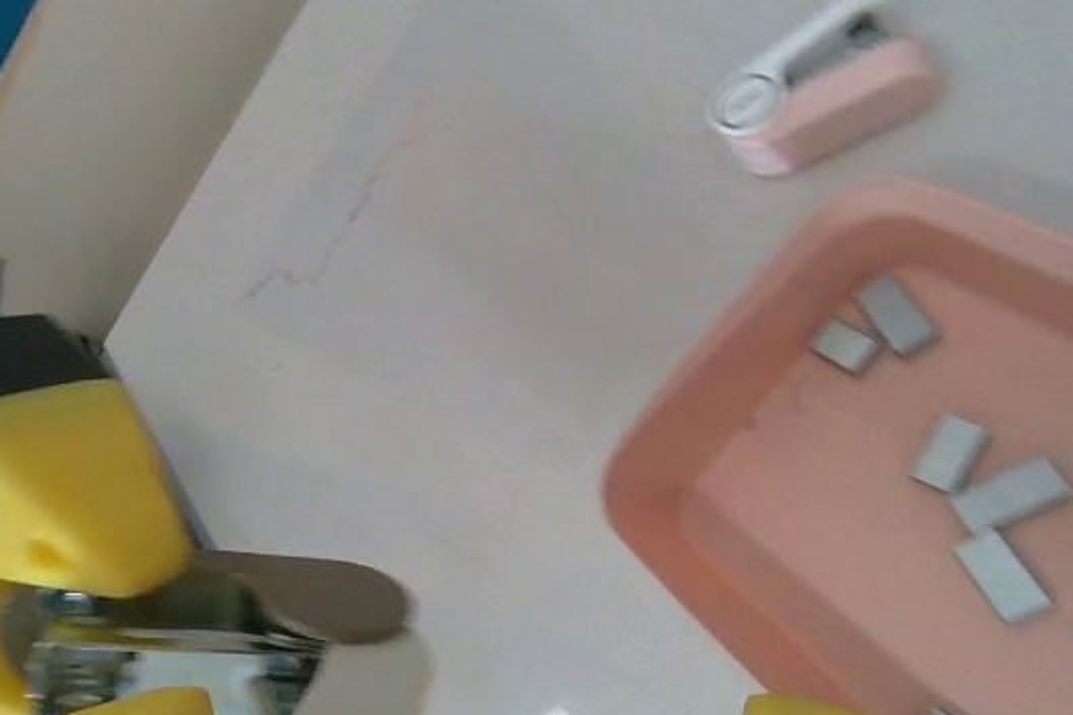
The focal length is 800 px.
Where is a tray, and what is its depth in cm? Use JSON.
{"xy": [677, 486], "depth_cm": 27.4}
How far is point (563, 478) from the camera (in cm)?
31.4
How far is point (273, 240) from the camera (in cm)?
50.4
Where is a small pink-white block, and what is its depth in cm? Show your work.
Position in the image: (828, 88)
Edges: (785, 36), (856, 143)
Apparent size = √((856 − 785)² + (143 − 36)²) = 128 px
True size ≈ 4.5 cm
Depth = focal length × true size ÷ apparent size = 800 × 4.5 ÷ 128 = 28.1 cm
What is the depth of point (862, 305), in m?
0.252
